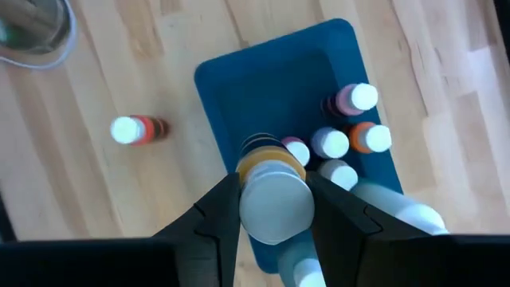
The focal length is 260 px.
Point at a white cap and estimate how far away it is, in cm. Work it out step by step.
Location: (126, 127)
Endpoints: (127, 116), (127, 143)
Size in pixels = 143 - 116 = 27 px
Real size ≈ 2.7 cm
Distance from the camera = focal length · real size / size in pixels = 260 · 2.7 / 27 = 26.0 cm
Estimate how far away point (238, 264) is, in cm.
36.4
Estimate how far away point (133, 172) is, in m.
0.35
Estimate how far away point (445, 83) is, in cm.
35.7
